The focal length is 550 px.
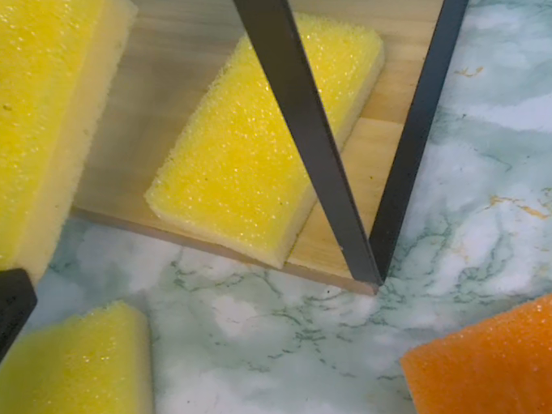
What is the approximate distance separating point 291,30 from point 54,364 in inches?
7.29

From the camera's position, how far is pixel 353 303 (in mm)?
232

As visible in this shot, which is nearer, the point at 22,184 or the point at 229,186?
the point at 22,184

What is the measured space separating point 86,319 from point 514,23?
0.817 ft

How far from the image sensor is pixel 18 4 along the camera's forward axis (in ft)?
0.704

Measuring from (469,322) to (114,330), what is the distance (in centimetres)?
15.1

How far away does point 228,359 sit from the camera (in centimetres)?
23.9

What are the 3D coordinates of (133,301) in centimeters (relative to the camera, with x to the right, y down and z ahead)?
(-6.7, 4.5, 27.0)

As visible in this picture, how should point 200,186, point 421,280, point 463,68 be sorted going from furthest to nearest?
point 463,68 > point 200,186 > point 421,280

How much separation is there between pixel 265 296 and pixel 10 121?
0.118 m

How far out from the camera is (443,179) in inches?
9.80

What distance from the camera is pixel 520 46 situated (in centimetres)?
27.2

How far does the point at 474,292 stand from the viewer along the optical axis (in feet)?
0.714

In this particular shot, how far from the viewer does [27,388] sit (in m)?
0.239

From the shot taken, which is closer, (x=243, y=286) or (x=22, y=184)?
(x=22, y=184)

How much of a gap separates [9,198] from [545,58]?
0.242 meters

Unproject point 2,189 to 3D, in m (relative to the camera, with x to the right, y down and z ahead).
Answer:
(-0.094, -0.004, 0.203)

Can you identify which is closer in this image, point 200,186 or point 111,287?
point 200,186

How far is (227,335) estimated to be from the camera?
245 mm

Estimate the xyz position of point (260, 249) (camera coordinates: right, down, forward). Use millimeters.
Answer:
(-5, 18, 230)

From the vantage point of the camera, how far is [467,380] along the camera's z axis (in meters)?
0.181

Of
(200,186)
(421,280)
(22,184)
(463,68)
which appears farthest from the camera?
(463,68)

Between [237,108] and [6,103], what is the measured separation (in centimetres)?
9.7
